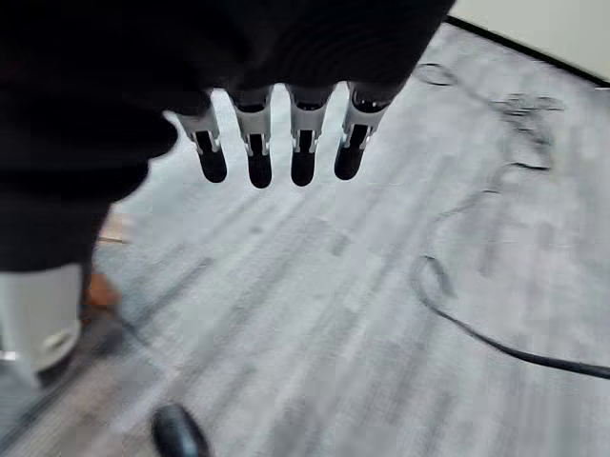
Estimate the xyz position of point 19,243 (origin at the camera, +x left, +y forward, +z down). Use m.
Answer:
(0.123, 0.132, -0.001)

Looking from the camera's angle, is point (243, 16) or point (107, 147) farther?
point (107, 147)

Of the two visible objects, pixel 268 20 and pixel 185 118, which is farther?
pixel 185 118

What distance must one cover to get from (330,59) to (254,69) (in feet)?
0.058

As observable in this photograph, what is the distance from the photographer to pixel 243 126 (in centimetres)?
14.2

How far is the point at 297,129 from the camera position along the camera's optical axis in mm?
145

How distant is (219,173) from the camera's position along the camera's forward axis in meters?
0.172

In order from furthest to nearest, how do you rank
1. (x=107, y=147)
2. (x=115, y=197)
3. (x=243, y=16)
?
1. (x=115, y=197)
2. (x=107, y=147)
3. (x=243, y=16)

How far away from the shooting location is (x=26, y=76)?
6.5cm

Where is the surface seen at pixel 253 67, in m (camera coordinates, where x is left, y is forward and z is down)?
(0.010, 0.068, -0.040)

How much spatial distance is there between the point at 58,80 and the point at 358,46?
0.068 metres

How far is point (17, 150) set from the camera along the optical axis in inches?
3.16

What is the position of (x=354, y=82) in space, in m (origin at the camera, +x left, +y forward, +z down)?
(-0.016, 0.085, -0.047)

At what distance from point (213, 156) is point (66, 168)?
0.239ft

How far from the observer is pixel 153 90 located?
6.8 cm

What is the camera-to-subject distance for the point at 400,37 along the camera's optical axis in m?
0.068

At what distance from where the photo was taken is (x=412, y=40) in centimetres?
6.9

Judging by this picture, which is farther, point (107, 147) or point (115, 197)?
point (115, 197)

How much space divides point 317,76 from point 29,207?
0.365 ft

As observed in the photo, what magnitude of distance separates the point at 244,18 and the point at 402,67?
41mm

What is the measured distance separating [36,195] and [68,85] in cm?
5.6

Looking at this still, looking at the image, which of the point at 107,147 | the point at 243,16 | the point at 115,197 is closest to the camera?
the point at 243,16

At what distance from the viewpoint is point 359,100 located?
0.349 feet
